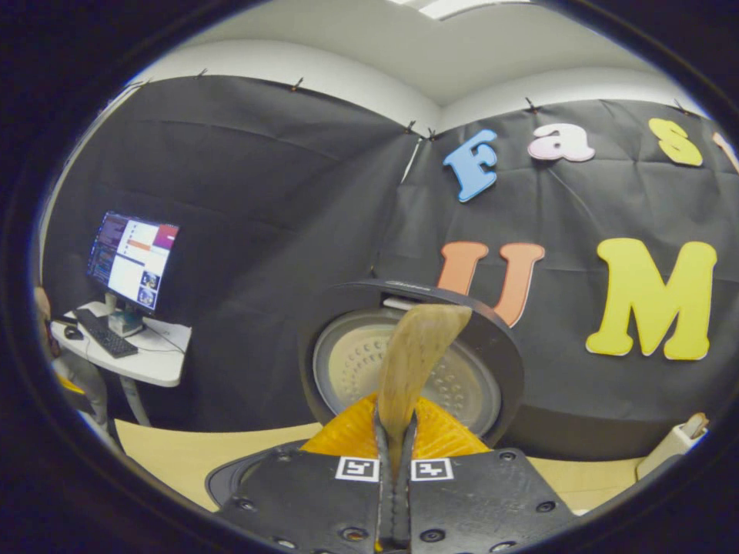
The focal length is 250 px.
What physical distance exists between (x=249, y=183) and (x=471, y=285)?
3.374 feet

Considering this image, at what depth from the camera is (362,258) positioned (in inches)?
40.36

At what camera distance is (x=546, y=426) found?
0.40 meters

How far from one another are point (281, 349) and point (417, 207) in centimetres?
84.7

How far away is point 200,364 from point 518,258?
1.33m

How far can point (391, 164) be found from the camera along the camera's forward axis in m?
1.11

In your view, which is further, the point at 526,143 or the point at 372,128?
the point at 372,128

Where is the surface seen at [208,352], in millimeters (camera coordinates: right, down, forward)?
(-728, 354, 908)

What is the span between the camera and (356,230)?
1.03 meters

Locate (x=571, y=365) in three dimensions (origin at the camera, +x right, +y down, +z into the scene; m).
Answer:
(0.469, 0.222, 0.415)

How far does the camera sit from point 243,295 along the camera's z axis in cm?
93.7

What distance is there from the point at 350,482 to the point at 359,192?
3.659ft

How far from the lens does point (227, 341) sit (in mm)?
917

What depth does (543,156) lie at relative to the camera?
2.015ft

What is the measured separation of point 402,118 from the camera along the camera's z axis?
1.30 metres

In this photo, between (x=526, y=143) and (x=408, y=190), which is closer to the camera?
(x=526, y=143)

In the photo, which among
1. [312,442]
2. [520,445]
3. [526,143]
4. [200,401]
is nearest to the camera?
[312,442]
